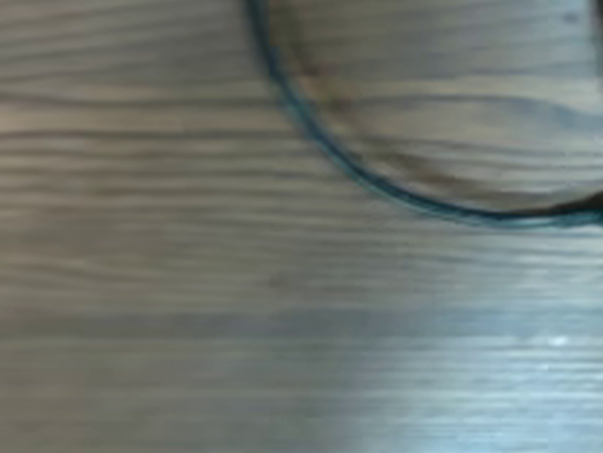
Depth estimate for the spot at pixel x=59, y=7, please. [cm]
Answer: 29.1 cm
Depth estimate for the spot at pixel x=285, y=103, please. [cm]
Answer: 28.7 cm
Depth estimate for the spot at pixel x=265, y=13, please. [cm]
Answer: 28.1 cm
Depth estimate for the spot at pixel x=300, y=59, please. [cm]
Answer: 28.3 cm
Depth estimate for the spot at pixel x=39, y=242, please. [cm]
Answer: 31.6 cm
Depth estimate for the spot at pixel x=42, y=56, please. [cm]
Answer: 29.7 cm
